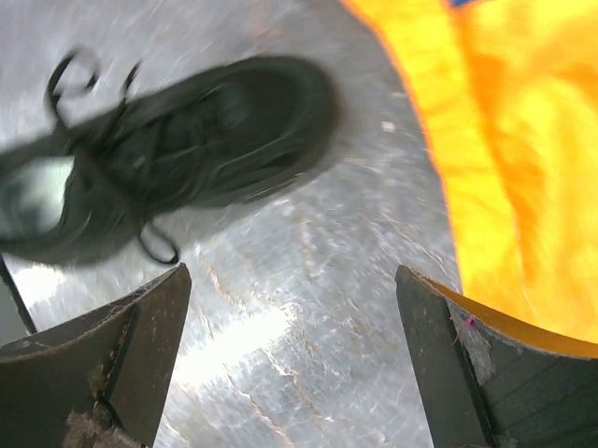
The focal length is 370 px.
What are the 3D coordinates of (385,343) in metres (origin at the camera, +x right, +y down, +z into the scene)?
(0.071, 0.096, 0.293)

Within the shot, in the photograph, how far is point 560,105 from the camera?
0.21 meters

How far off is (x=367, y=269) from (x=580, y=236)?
14.3 centimetres

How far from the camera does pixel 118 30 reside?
1.040 feet

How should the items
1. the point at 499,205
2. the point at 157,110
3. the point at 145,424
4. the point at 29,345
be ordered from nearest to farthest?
1. the point at 29,345
2. the point at 145,424
3. the point at 157,110
4. the point at 499,205

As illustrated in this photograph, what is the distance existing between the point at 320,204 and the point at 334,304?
0.269 ft

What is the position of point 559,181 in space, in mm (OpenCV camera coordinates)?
(161, -27, 222)

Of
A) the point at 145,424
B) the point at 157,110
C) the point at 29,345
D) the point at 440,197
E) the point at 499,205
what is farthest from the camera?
the point at 440,197

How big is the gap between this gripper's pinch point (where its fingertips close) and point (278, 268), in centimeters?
15.4

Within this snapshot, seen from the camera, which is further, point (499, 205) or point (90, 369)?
point (499, 205)

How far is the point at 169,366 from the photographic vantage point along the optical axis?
12.5 centimetres

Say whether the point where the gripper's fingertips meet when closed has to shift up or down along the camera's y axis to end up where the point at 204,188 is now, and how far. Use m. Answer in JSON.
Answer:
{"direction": "up", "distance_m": 0.045}

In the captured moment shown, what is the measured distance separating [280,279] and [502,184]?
18.0cm

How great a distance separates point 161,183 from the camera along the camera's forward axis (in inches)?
8.57

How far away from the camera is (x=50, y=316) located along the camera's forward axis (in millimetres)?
321

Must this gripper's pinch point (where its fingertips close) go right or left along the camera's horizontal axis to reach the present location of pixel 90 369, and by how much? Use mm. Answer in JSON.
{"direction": "left", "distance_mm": 42}

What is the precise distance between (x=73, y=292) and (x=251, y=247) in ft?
0.54

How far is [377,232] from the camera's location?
294 mm

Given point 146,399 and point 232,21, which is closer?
point 146,399

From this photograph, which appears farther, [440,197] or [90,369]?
[440,197]

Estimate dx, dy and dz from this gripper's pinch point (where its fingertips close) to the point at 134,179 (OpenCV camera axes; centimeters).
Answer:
(-9.2, -4.7, 6.0)

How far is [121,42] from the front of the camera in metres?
0.32

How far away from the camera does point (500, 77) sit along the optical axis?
21.9 centimetres

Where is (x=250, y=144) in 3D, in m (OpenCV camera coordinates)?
(-0.030, -0.052, 0.234)

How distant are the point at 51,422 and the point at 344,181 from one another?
0.837 feet

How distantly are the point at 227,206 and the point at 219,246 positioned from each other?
0.03m

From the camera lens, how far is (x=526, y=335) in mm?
78
